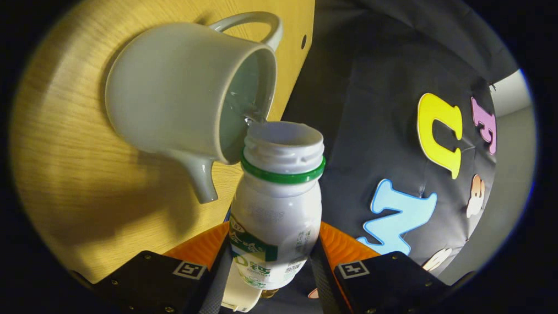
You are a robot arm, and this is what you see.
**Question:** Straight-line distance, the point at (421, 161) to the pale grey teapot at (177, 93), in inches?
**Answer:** Roughly 26.7 inches

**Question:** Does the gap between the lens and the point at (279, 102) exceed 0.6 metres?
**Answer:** No

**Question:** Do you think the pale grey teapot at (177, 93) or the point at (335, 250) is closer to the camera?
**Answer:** The pale grey teapot at (177, 93)

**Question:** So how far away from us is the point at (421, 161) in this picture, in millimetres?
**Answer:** Roughly 462 millimetres

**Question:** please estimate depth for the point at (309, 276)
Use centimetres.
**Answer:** Roughly 46.1 centimetres

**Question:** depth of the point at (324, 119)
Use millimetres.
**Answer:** Roughly 560 millimetres

